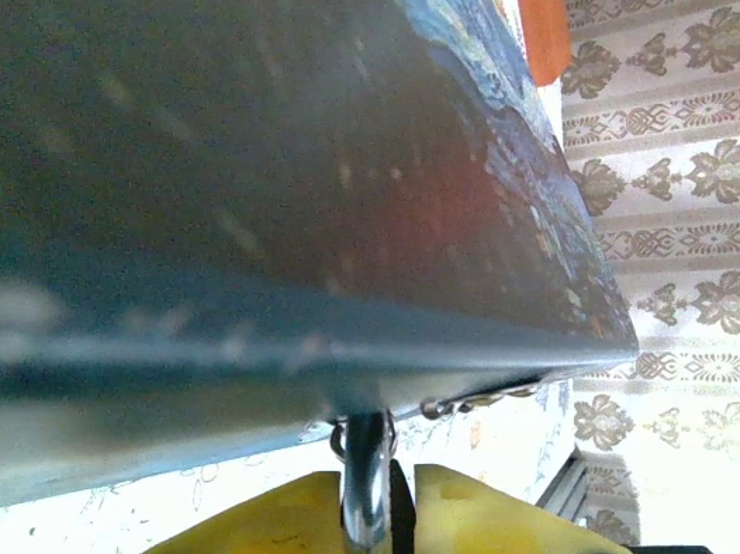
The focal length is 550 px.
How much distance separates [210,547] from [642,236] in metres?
0.658

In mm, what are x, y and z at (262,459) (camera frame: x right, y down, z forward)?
(-36, 61, 180)

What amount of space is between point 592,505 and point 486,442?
381mm

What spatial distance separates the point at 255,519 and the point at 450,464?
0.258 m

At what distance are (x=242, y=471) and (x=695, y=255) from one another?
0.592 metres

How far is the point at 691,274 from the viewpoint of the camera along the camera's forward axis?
1.974 feet

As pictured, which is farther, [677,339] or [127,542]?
[677,339]

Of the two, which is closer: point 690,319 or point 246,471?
point 246,471

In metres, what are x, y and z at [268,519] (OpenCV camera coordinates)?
(-0.014, 0.033, 0.073)

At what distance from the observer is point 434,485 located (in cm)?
8.2

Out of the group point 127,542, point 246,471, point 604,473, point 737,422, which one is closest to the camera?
point 127,542

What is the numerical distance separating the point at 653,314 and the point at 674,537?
256mm

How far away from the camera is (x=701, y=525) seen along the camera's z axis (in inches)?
23.37

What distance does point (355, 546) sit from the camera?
6.5 centimetres

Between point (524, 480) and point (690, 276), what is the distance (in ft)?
1.073

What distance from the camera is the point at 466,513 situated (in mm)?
73

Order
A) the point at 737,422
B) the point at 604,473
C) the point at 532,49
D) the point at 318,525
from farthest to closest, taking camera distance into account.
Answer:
the point at 604,473, the point at 737,422, the point at 532,49, the point at 318,525

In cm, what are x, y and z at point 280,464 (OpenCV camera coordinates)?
(-3.1, 6.5, 18.8)

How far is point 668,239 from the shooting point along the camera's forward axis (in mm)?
613

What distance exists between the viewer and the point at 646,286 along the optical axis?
624 mm

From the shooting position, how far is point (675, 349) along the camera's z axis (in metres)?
0.608

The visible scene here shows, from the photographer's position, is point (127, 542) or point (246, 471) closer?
point (127, 542)

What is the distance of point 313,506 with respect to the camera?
0.251 ft
